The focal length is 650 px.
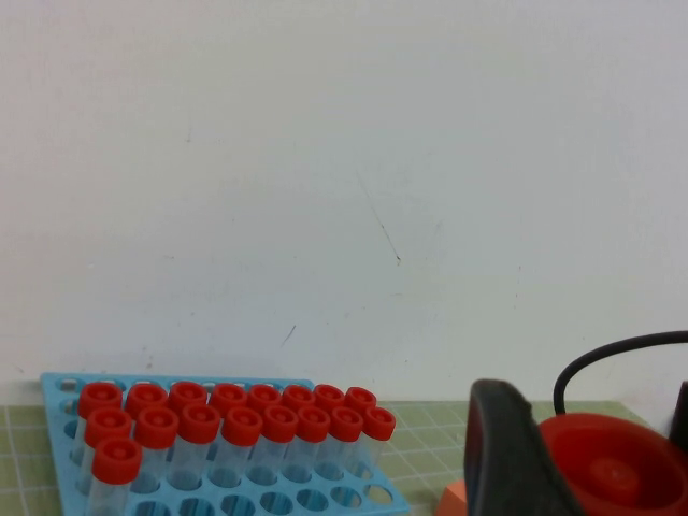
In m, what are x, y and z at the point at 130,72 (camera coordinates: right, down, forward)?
(-0.176, -0.157, 0.536)

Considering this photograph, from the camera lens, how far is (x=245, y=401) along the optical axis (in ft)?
1.772

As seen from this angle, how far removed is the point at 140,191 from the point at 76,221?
2.29 inches

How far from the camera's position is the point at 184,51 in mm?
547

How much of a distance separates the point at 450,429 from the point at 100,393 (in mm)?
470

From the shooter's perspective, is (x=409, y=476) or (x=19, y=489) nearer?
(x=19, y=489)

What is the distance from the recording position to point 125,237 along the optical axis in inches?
23.04

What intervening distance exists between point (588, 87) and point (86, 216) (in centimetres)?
56.7

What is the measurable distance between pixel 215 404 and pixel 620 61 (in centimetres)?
60.5

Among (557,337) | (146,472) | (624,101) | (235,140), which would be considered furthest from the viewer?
(557,337)

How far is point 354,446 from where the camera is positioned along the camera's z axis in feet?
1.843

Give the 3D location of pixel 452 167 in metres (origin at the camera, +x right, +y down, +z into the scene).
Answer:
(0.115, -0.108, 0.719)

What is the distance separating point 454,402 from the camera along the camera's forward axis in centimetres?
89.4

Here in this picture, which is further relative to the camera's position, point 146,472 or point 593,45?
point 593,45

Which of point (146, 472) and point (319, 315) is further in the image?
point (319, 315)

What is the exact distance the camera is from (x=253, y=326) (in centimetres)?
68.3

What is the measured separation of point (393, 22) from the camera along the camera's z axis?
621 mm

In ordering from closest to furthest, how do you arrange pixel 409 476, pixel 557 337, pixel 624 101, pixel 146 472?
pixel 146 472 < pixel 409 476 < pixel 624 101 < pixel 557 337

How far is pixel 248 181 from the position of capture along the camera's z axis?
0.616m

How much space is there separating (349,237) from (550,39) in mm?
306

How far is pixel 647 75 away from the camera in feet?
2.636

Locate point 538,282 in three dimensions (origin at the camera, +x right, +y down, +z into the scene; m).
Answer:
(0.250, 0.022, 0.858)

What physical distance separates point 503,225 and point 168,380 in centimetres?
42.5
